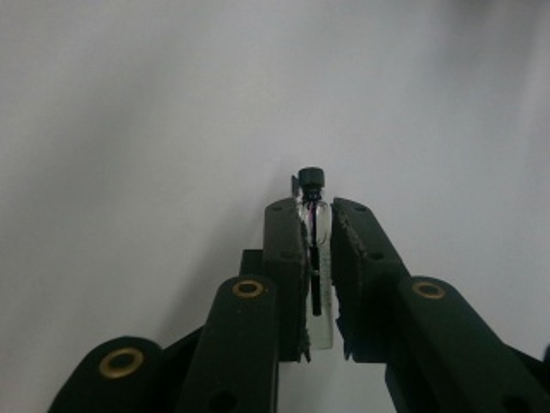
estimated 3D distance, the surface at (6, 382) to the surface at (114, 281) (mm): 40
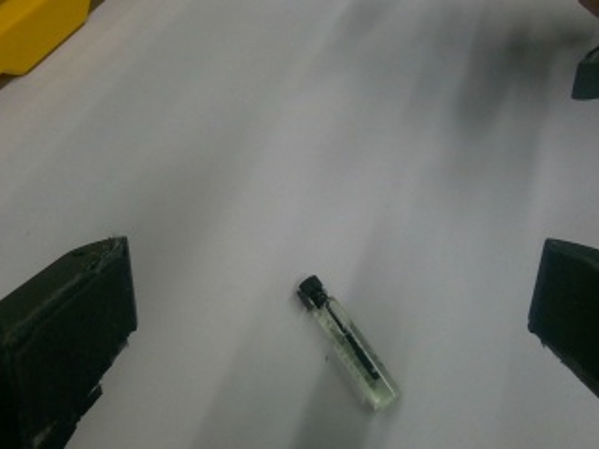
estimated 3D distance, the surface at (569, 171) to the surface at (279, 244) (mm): 152
